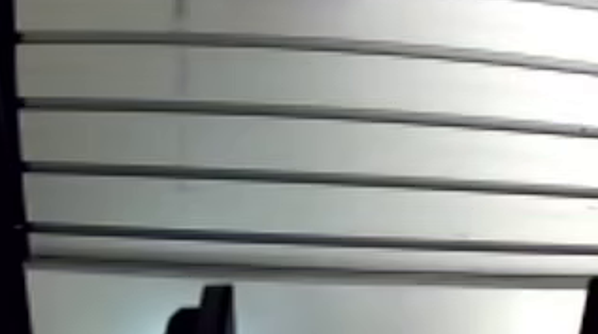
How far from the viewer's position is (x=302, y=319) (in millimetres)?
568

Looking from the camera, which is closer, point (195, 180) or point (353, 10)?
point (353, 10)

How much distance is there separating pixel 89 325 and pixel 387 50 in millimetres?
318

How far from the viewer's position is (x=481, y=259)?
0.567 m

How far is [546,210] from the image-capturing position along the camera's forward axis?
556mm

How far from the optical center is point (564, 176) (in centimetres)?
54.8

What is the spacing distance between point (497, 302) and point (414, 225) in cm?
9.9

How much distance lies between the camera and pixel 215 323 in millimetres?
143

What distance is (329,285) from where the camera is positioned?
560 millimetres

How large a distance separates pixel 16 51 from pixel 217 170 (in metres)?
0.177

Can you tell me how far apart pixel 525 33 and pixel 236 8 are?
0.211 meters

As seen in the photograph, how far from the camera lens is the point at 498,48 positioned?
51.6cm

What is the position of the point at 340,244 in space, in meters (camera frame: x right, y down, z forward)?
(0.032, 0.060, 0.559)

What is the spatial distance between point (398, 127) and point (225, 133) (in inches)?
5.02

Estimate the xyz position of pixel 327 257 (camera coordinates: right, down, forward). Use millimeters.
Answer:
(22, 70, 561)

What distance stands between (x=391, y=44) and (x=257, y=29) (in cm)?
9.7

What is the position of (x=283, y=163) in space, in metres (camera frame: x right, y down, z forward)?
(-0.011, -0.003, 0.537)

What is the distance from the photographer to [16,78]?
0.509 metres

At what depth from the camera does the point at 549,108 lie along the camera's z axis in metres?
0.531

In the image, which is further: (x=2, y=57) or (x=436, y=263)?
(x=436, y=263)

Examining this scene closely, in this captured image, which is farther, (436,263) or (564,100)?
(436,263)
